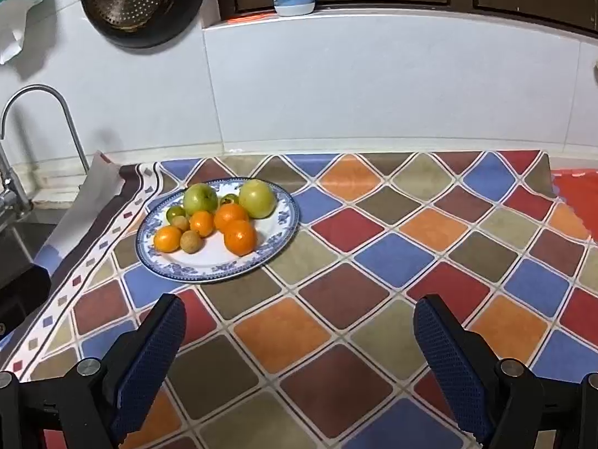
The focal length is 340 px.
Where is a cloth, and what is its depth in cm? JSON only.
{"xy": [351, 319], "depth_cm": 30.5}
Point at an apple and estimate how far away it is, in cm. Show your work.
Location: (258, 199)
Edges: (243, 183), (271, 214)
Size in pixels = √((271 - 243)² + (214 - 183)²) = 42 px
Actual size ≈ 5.4 cm
Distance = focal length × actual size / size in pixels = 340 × 5.4 / 42 = 43.7 cm
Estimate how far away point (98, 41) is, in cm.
45.6
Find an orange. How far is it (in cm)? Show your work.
Location: (239, 237)
Edges: (236, 221), (243, 255)
Size in pixels = √((243 - 236)² + (255 - 221)²) = 35 px
Actual size ≈ 4.0 cm
Distance = focal length × actual size / size in pixels = 340 × 4.0 / 35 = 38.9 cm
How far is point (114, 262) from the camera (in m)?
0.396
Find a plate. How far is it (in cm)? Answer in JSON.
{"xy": [279, 247], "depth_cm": 38.3}
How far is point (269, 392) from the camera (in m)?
0.246
